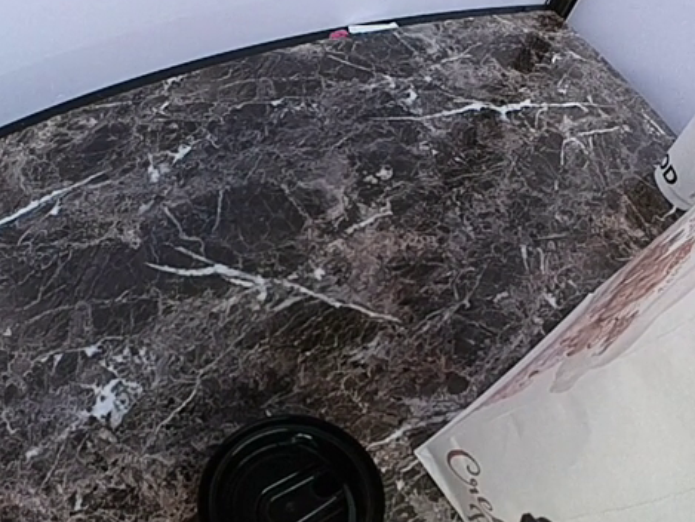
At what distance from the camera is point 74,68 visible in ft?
1.200

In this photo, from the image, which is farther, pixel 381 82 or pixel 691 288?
pixel 381 82

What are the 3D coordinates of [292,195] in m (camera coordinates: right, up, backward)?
(-0.040, 0.048, -0.369)

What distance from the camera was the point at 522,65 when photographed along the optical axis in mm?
540

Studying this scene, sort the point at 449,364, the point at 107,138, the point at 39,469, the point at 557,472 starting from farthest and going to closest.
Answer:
1. the point at 107,138
2. the point at 449,364
3. the point at 39,469
4. the point at 557,472

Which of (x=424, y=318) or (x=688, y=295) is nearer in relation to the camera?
(x=688, y=295)

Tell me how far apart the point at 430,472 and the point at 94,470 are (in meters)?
0.198

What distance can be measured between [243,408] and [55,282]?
0.489 ft

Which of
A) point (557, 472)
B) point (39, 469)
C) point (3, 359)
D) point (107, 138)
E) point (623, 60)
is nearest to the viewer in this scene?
point (557, 472)

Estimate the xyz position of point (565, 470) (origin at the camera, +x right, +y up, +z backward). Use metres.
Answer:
(0.089, -0.083, -0.181)

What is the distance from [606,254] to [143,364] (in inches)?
15.25

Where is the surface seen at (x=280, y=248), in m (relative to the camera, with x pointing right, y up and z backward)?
(-0.045, 0.009, -0.344)

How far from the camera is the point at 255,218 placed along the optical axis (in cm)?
35.2

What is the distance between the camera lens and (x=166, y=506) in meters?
0.246

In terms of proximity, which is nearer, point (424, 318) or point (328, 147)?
point (424, 318)

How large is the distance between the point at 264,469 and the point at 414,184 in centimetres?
25.1

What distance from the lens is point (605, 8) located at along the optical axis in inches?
25.59

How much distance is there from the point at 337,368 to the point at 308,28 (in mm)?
356

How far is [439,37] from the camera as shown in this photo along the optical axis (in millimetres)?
525

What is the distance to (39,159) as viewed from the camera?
1.102 ft

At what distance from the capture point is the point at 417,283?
0.355 m

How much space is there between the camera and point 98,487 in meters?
0.241

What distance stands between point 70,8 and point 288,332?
300 millimetres
